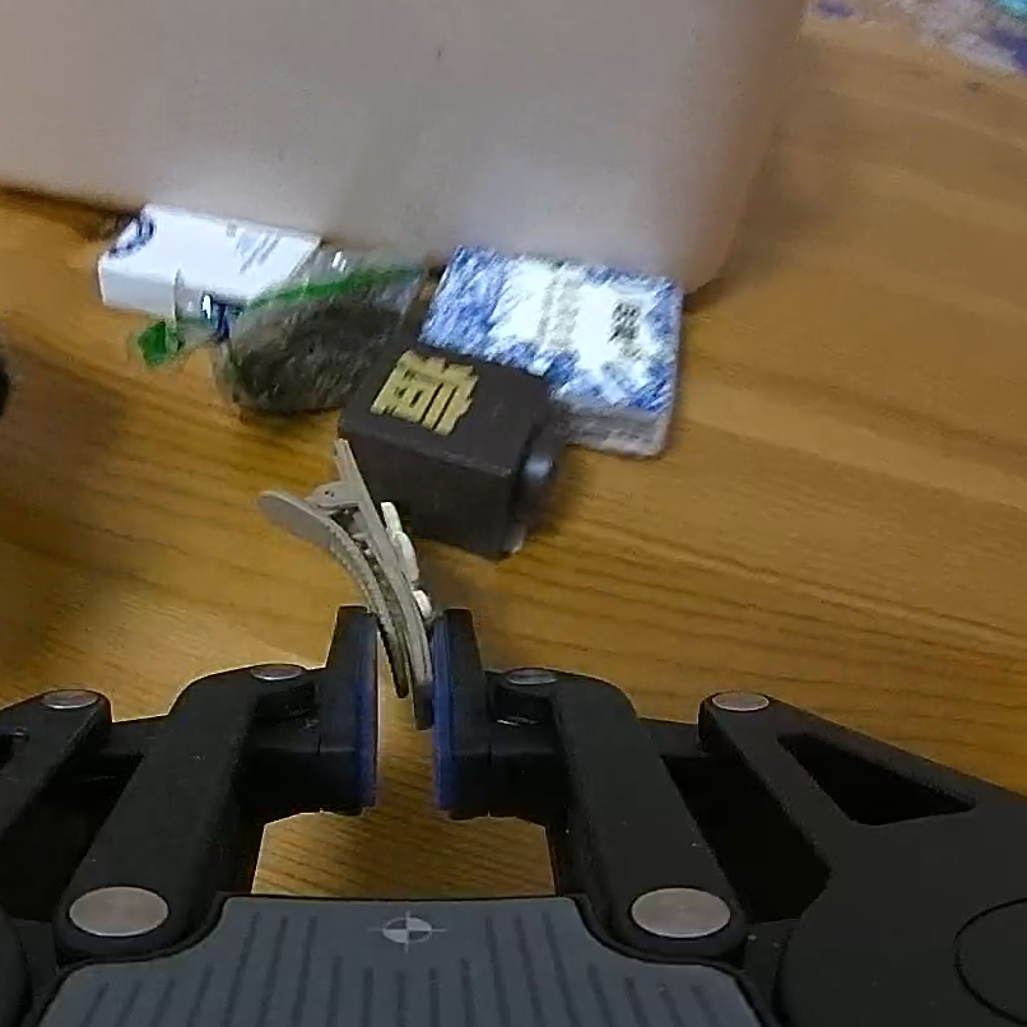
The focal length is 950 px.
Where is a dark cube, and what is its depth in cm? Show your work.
Location: (458, 437)
Endpoints: (340, 417), (553, 477)
Size in the image = √((553 - 340)² + (477 - 417)²) = 221 px
True size ≈ 4.5 cm
Depth = focal length · true size / size in the image = 950 · 4.5 / 221 = 19.3 cm
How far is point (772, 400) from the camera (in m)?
0.238
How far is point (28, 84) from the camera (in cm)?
25.2
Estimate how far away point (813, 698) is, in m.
0.180
